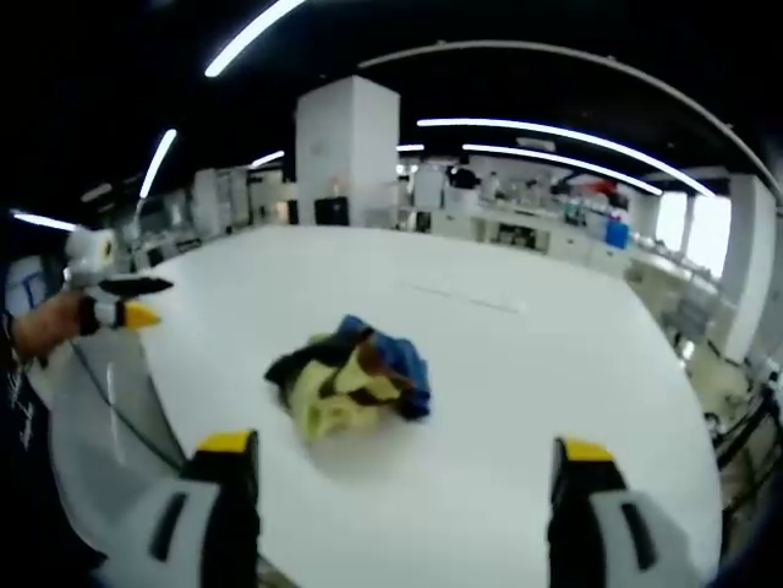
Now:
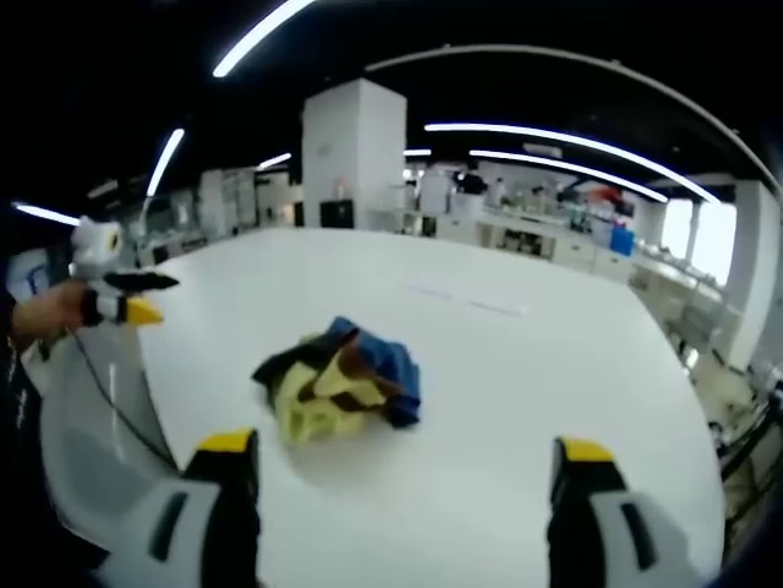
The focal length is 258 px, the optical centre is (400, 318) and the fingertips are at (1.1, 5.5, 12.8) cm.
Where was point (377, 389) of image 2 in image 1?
[391, 384]
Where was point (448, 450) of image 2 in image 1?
[458, 440]
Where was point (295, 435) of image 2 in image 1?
[313, 430]
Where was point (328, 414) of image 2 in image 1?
[344, 409]
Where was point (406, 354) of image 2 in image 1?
[414, 350]
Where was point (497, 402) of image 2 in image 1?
[501, 394]
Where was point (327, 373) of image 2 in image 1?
[347, 369]
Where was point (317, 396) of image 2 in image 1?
[337, 392]
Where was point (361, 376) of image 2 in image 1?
[378, 372]
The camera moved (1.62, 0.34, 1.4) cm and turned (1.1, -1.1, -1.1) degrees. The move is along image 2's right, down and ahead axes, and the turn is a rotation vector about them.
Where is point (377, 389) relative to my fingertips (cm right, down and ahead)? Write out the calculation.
Match in image 1: (391, 384)
Lens distortion: small
Corrected for the turn = (391, 384) rotated by (-1.1, 1.1, 1.1) degrees = (395, 389)
Shift in x = 395 - 377 = 18 px
Pixels from centre = 395 - 400 = -5 px
Depth = (focal length * move right - pixels from centre * move ahead) / shift = (258 * 1.62 - (-5) * 1.4) / 18 = (417.96 - (-7)) / 18 = 424.96 / 18 = 23.6 cm
Right of the camera ~ -2.2 cm
Down from the camera ~ 6.7 cm
From the fingertips = (right, down, depth) - fingertips = (-2.2, 6.7, 23.6) - (1.1, 5.5, 12.8) = (-3.3, 1.2, 10.8) cm
Would the fingertips close on that exact spot? no
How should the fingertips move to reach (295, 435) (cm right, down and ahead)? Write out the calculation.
Match in image 1: (313, 430)
Lens distortion: too large to triangulate
Depth ~ 22.5 cm
Right of the camera ~ -10.6 cm
Down from the camera ~ 11.7 cm
From the fingertips = (right, down, depth) - fingertips = (-10.6, 11.7, 22.5) - (1.1, 5.5, 12.8) = (-11.7, 6.2, 9.7) cm
Would the fingertips close on that exact spot? no
